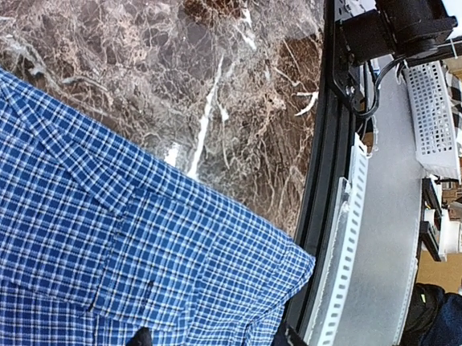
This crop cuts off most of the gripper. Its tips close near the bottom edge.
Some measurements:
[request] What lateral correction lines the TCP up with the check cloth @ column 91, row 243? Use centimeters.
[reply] 5.9 centimeters left.
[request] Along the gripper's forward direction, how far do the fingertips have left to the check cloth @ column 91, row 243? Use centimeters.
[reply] About 3.9 centimeters.
